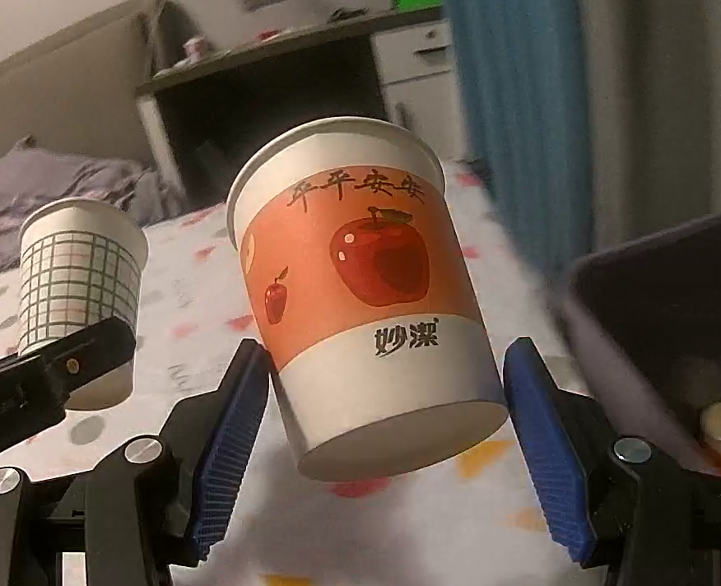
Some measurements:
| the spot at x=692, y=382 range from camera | 377 mm. |
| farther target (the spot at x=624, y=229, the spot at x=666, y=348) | The spot at x=624, y=229. |
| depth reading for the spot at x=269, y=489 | 266 mm. |
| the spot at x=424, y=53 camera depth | 1266 mm. |
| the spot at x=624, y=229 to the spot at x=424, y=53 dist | 993 mm. |
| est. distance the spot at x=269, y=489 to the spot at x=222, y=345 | 157 mm. |
